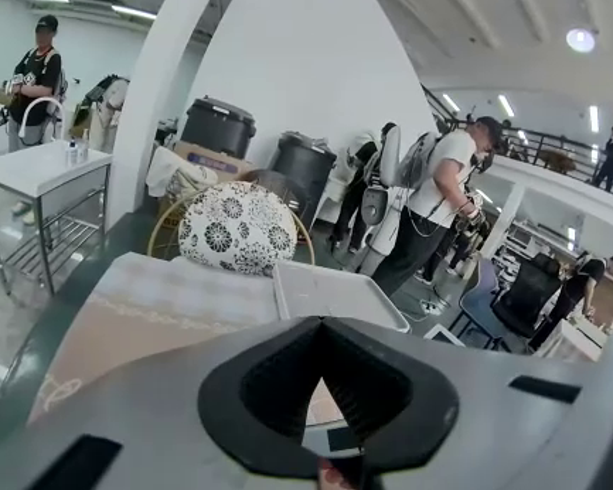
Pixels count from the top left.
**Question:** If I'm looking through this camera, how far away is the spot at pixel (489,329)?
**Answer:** ~53.3 in

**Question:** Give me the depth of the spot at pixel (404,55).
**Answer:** ~81.9 in

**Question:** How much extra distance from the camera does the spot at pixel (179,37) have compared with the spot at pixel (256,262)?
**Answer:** ~6.8 in

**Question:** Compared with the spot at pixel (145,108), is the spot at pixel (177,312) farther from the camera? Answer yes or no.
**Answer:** No

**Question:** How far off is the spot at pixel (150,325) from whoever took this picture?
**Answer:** ~10.5 in

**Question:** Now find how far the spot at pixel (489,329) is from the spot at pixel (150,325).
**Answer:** ~81.4 in

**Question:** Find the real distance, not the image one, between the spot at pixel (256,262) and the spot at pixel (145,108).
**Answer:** ~53.2 in

